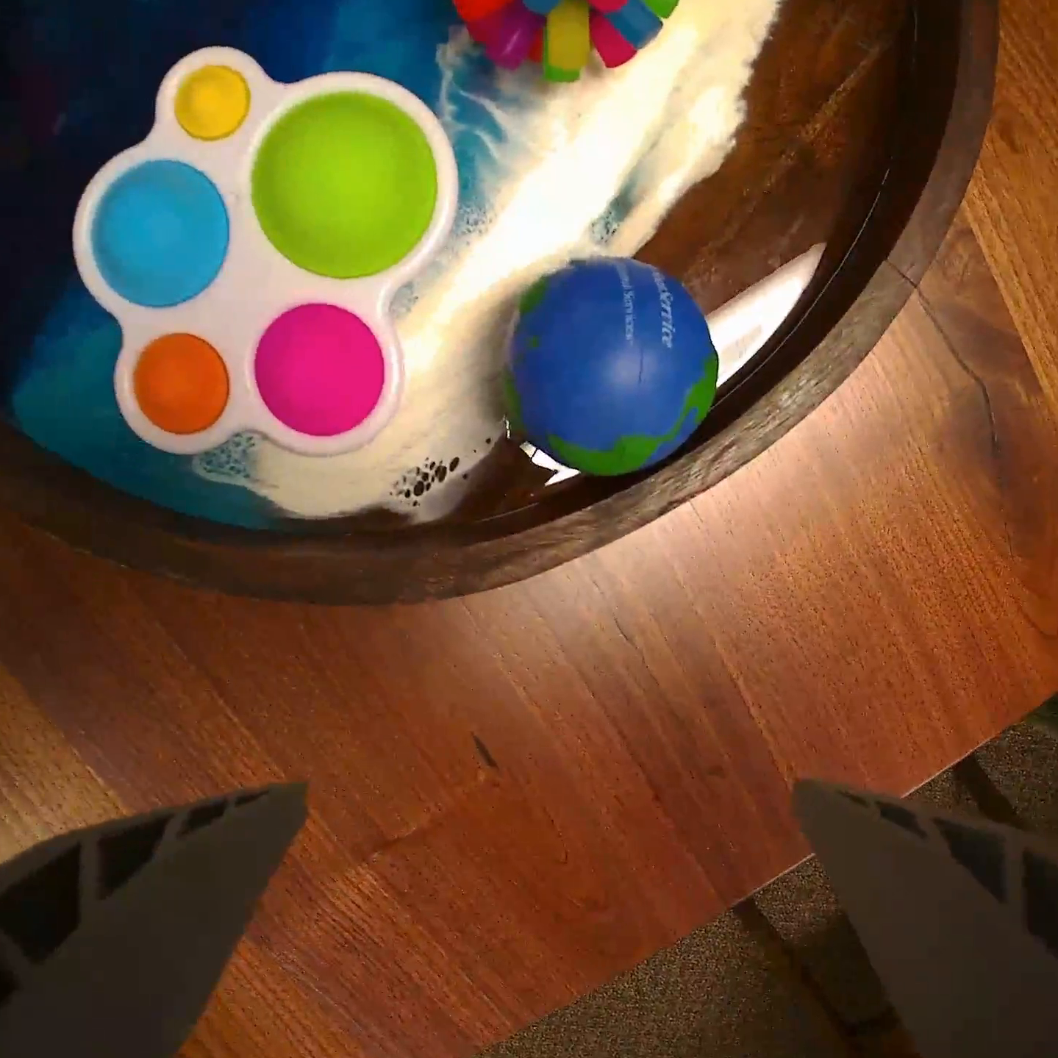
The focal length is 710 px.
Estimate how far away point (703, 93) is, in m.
0.227
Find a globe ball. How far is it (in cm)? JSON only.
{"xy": [611, 366], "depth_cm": 18.8}
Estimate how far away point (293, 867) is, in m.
0.301
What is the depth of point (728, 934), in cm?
123.6
